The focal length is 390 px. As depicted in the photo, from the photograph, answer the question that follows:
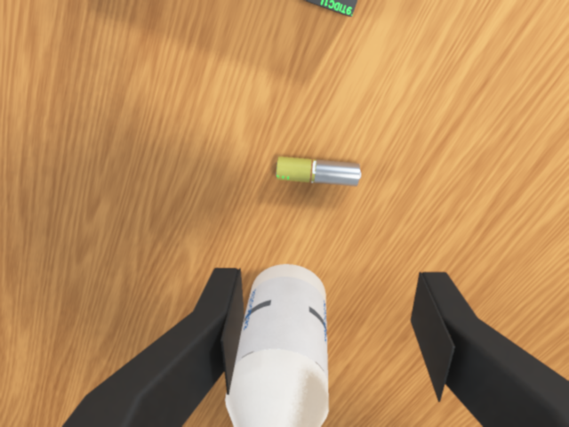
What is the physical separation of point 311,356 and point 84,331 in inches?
8.57

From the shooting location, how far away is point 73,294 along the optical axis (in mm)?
310

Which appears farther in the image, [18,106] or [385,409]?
[385,409]

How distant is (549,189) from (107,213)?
11.48 inches

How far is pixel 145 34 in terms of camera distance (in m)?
0.217

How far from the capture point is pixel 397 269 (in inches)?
10.85

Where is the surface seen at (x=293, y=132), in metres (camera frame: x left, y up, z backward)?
(-0.006, 0.050, -0.236)

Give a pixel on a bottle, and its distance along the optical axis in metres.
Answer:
(282, 352), 0.208 metres

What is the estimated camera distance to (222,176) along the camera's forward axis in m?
0.253

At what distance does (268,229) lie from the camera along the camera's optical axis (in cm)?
26.8

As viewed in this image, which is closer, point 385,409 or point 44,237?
point 44,237

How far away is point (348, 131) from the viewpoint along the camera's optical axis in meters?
0.233

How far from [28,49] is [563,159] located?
0.321 metres

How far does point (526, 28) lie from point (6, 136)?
1.030 ft

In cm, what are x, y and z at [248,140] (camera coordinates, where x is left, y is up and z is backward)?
(2.2, 4.5, -24.0)

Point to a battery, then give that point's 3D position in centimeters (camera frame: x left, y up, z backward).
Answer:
(318, 171), at (-2.0, 2.5, -23.2)

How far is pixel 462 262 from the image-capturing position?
26.9 centimetres

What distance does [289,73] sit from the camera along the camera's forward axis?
8.68 inches

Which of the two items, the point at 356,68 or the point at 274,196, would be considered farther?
the point at 274,196
